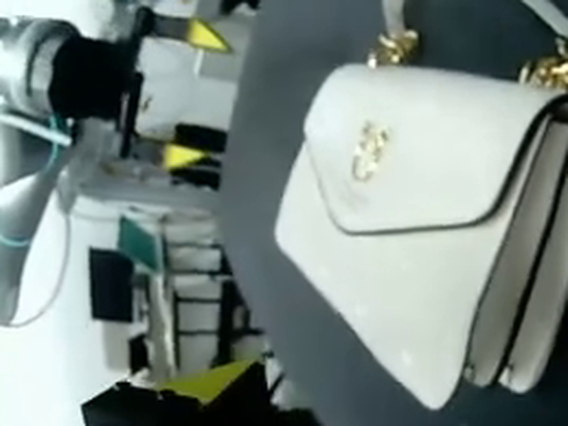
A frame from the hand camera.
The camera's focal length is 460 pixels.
Operator: Is the camera more than 8.3 centimeters away from the point at column 398, row 306?
Options: Yes | No
Robot: Yes
Operator: Estimate depth: the point at column 507, row 189.
Options: 29.3 centimeters | 59.8 centimeters | 14.4 centimeters
Robot: 14.4 centimeters
Operator: Is the gap between the camera and the point at column 419, row 374 smaller than 40 centimeters?
Options: No | Yes
Robot: Yes
Operator: Looking at this photo, what's the depth of the point at column 264, row 310?
Options: 90.6 centimeters | 56.5 centimeters
Robot: 56.5 centimeters
Operator: please estimate depth for the point at column 525, row 260
Options: 10.2 centimeters | 6.3 centimeters | 26.8 centimeters | 16.5 centimeters
Robot: 16.5 centimeters
Operator: The point at column 297, row 418: more than 60 centimeters from the lens or not?
Options: No | Yes
Robot: Yes
Operator: Looking at this photo, what's the depth of the point at column 187, row 348?
Options: 336.1 centimeters | 233.3 centimeters | 484.2 centimeters | 161.9 centimeters
Robot: 336.1 centimeters
